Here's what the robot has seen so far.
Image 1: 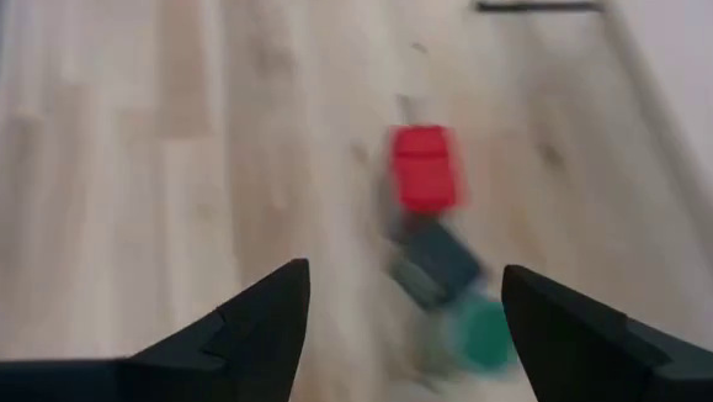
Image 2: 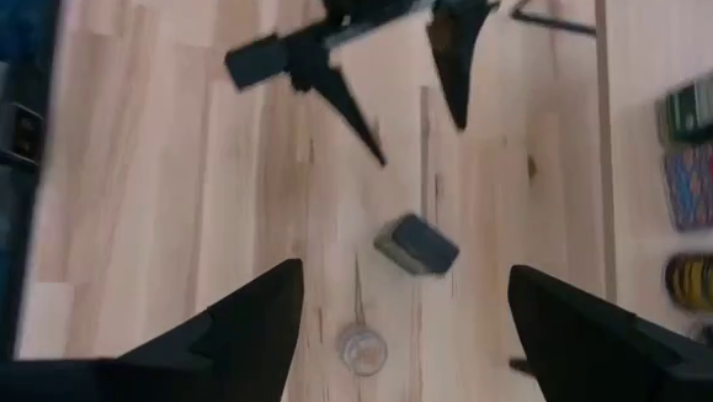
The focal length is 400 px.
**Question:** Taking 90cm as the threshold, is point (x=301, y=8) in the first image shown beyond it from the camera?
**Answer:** No

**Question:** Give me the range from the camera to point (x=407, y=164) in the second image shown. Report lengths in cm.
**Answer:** Around 43.7cm

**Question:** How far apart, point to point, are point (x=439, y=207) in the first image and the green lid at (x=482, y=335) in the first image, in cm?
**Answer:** Around 9.2cm

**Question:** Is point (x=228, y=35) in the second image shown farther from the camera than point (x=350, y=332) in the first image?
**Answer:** Yes

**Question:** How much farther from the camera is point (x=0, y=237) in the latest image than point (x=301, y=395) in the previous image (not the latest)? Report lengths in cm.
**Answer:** 7.5cm

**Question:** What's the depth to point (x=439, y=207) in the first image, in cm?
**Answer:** Around 27.3cm

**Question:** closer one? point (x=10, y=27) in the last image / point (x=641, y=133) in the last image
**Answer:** Point (x=641, y=133) in the last image

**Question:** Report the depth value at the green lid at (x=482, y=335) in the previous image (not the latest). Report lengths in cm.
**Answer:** Around 21.4cm

